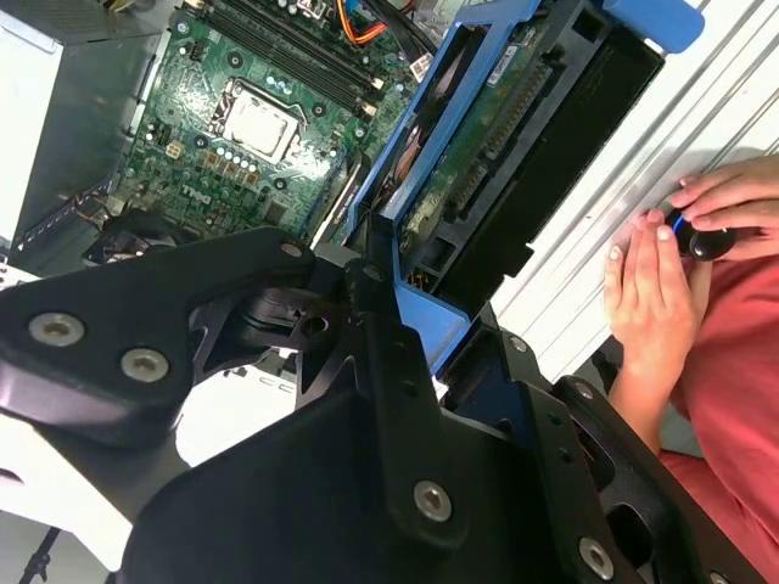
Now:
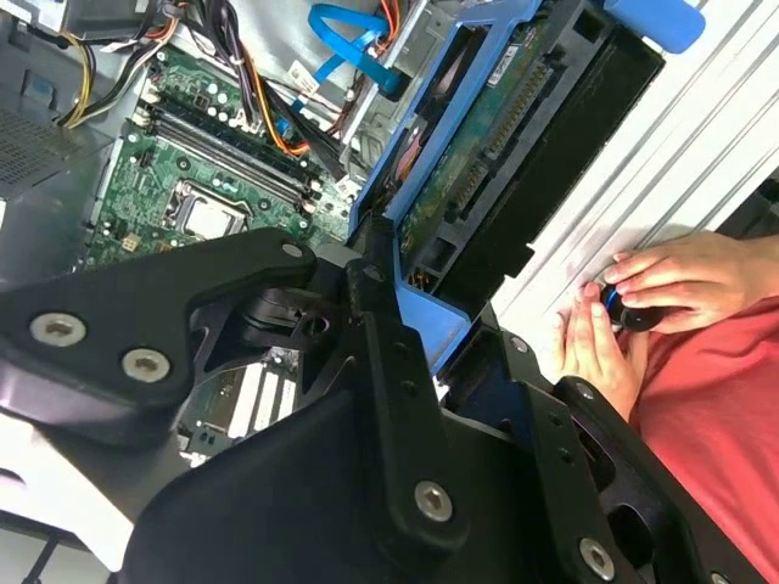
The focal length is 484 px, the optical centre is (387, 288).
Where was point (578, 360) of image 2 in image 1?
[638, 293]
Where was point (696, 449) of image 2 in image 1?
[752, 396]
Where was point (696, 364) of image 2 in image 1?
[748, 311]
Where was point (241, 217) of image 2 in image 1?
[294, 123]
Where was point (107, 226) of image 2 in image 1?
[151, 130]
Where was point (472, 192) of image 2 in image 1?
moved
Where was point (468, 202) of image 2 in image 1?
moved
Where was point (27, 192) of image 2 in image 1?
[82, 47]
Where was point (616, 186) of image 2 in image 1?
[687, 101]
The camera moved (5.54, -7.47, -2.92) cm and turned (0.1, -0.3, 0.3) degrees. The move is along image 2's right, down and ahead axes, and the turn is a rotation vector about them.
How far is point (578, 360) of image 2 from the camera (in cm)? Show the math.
Same point in image 1: (638, 293)
Lens distortion: small
Corrected for the turn = (638, 293) rotated by (-0.1, 0.3, -0.3) degrees = (641, 293)
Shift in y = 293 − 360 = -67 px
Pixels from centre = 293 − 288 = 5 px
Depth = (focal length × move down − pixels from centre × move ahead) ÷ shift = (484 × (-7.47) − 5 × (-2.92)) ÷ (-67) = (-3615.48 − (-14.6)) ÷ (-67) = -3600.88 ÷ (-67) = 53.7 cm
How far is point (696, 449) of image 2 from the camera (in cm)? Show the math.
Same point in image 1: (752, 396)
Lens distortion: small
Corrected for the turn = (752, 396) rotated by (-0.1, 0.3, -0.3) degrees = (757, 395)
Shift in x = 757 − 696 = 61 px
Pixels from centre = 757 − 387 = 370 px
Depth = (focal length × move right − pixels from centre × move ahead) ÷ shift = (484 × 5.54 − 370 × (-2.92)) ÷ 61 = (2681.36 − (-1080.4)) ÷ 61 = 3761.76 ÷ 61 = 61.7 cm
